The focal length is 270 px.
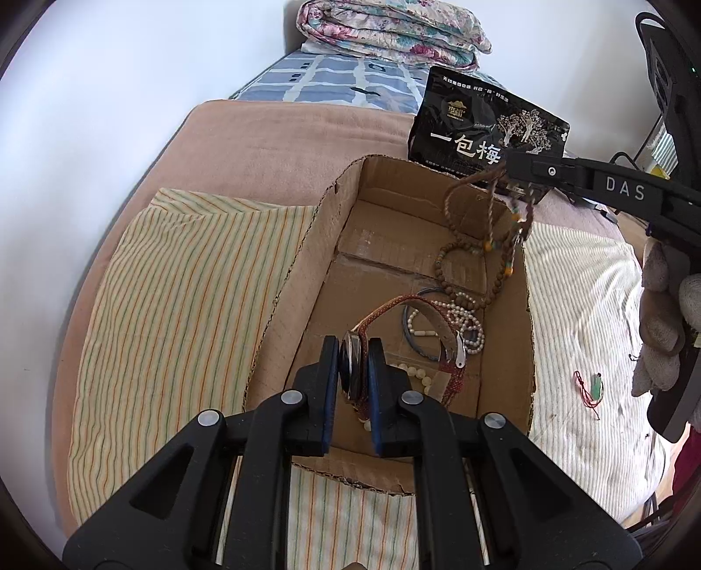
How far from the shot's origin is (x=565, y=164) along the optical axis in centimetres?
10.1

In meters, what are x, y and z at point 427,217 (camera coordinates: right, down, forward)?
(0.083, -0.065, 0.284)

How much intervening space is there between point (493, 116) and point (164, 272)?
43.7 cm

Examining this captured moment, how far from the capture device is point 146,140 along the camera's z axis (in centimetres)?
28.1

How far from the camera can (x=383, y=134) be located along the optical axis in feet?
1.290

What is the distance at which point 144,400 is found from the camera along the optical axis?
15.7cm

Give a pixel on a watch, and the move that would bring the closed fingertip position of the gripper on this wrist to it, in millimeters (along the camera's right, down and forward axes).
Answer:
(351,364), offset (0, -1, -31)

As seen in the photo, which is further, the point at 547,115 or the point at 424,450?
the point at 547,115

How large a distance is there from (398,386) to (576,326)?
30.9 centimetres

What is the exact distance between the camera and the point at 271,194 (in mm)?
288

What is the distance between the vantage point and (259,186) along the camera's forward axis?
0.963 feet

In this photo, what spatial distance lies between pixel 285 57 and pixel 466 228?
990mm

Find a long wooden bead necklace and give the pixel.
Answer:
(465, 263)

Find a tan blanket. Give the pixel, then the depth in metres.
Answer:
(272, 140), 0.350 metres

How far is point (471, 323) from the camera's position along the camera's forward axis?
0.225 metres

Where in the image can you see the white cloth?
(583, 316)

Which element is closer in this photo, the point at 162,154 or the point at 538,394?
the point at 538,394

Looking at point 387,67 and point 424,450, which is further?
point 387,67

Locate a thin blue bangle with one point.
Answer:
[416,340]

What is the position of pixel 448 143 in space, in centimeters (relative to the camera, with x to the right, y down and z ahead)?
(13.1, -18.1, 31.9)

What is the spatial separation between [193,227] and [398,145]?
1.025 feet

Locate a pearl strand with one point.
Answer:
(465, 325)

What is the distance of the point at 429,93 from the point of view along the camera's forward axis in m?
0.281
